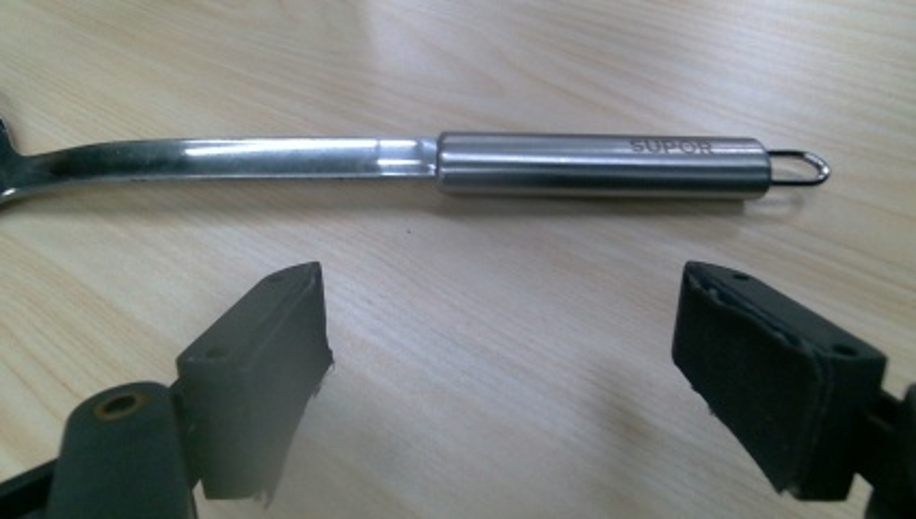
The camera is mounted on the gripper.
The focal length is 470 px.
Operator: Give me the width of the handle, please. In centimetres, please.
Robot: 1.8 cm.
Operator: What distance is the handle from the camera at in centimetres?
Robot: 14.1 cm.
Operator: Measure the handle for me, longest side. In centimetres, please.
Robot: 9.9 cm.
